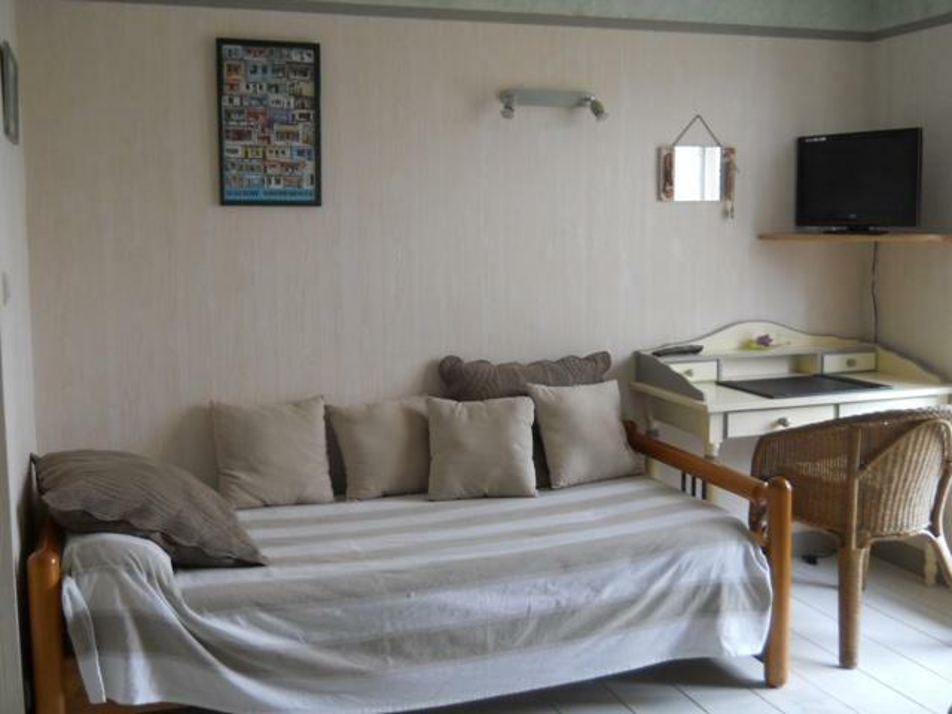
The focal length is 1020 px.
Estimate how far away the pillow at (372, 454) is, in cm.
358.0
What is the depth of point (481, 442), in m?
3.48
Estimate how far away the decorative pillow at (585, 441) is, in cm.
372.0
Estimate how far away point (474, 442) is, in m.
3.48
